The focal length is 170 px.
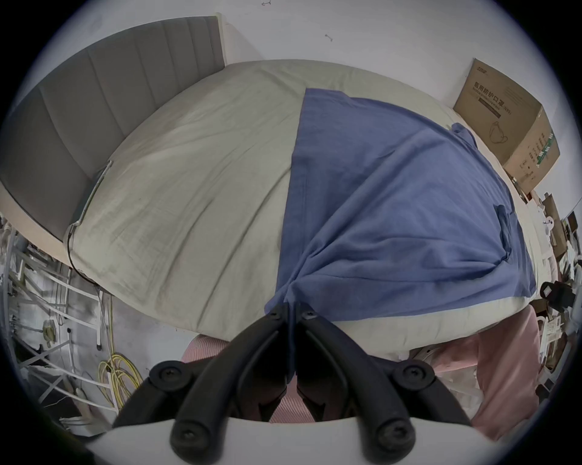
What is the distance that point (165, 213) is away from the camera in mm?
165

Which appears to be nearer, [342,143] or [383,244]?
[383,244]

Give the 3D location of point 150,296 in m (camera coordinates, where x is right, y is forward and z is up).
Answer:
(-0.137, 0.124, -0.062)

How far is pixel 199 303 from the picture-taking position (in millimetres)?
127

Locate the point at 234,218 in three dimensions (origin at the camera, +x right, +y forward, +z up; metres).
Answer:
(-0.056, 0.163, 0.014)

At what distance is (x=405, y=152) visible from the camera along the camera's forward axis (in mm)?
218

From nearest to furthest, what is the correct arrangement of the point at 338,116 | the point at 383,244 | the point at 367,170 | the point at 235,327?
the point at 235,327
the point at 383,244
the point at 367,170
the point at 338,116

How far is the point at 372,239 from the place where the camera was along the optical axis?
160 millimetres

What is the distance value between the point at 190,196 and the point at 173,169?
0.240 ft

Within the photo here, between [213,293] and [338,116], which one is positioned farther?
[338,116]

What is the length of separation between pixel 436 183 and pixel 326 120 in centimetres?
21.4

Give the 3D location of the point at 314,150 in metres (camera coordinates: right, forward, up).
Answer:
(0.031, 0.215, 0.111)

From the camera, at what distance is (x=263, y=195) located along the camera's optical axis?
0.578 feet

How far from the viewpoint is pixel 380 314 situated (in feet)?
0.441

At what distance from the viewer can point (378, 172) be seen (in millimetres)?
194

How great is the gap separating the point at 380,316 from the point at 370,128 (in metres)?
0.300

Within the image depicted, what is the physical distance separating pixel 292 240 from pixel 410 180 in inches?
7.54

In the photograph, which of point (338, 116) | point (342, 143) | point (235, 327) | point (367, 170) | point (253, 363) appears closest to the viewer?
point (253, 363)

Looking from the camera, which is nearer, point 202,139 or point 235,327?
point 235,327

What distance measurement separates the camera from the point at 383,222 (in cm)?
16.6

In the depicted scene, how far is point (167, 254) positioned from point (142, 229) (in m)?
0.060

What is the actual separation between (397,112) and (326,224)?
0.411 metres

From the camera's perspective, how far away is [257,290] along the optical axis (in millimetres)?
136
